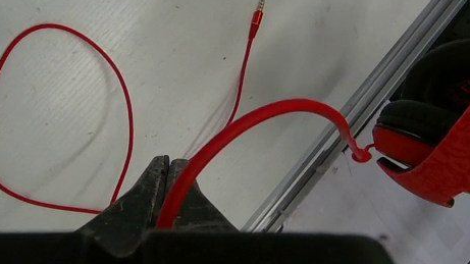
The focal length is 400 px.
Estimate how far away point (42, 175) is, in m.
0.309
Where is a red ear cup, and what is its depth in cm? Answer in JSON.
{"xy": [410, 127], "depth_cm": 27.2}
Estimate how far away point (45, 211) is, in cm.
31.7
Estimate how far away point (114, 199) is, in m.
0.343
